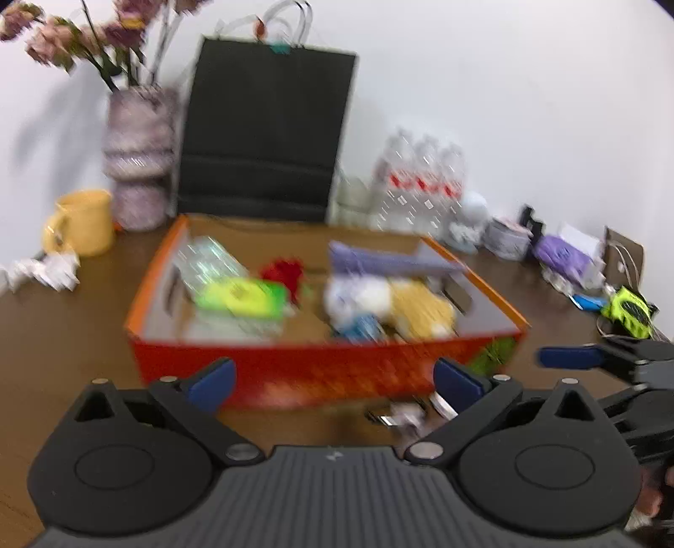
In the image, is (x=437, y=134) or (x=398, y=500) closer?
(x=398, y=500)

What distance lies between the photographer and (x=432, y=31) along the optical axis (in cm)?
47.8

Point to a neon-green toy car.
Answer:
(629, 312)

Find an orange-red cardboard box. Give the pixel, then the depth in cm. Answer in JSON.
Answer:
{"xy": [329, 371], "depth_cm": 20.6}

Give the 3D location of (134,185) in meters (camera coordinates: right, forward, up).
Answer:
(-0.326, 0.417, 0.158)

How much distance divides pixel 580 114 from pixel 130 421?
1105 millimetres

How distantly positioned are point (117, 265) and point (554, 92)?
104.3 cm

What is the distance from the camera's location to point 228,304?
0.720 ft

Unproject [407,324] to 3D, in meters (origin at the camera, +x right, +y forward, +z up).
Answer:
(0.070, 0.303, -0.040)

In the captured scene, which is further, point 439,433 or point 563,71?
point 563,71

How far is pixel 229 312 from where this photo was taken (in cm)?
21.8

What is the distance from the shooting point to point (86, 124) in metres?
0.416

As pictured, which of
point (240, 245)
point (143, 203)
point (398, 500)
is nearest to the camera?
point (398, 500)

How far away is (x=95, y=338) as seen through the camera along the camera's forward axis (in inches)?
9.23

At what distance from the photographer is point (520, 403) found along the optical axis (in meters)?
0.078

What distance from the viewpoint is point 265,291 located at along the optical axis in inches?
9.67

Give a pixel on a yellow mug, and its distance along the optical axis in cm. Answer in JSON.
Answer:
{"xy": [82, 223], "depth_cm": 32.9}

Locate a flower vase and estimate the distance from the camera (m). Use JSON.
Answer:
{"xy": [139, 155], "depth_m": 0.389}

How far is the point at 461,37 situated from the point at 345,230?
54.1cm

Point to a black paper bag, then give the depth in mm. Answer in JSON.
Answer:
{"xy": [265, 130], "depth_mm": 434}

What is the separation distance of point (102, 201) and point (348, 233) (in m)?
0.358

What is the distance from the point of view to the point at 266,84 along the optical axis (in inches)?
15.81
